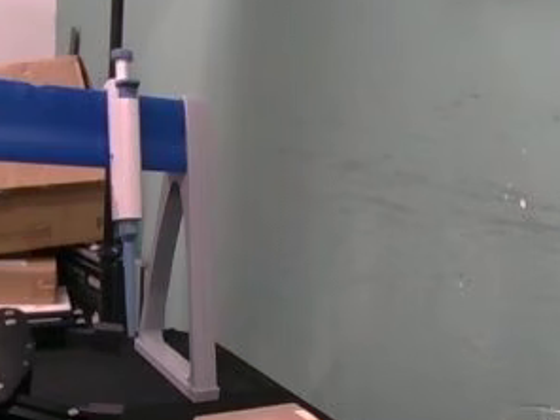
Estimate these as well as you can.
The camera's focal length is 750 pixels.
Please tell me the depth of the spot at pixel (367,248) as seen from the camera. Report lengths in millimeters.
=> roughly 1084 mm
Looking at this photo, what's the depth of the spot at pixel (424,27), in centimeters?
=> roughly 97.9 cm
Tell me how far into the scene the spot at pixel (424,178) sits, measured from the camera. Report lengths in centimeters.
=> roughly 97.4 cm
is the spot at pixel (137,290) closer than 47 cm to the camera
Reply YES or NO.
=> NO
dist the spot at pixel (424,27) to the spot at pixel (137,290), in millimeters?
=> roughly 501 mm
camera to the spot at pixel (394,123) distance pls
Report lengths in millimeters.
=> roughly 1033 mm
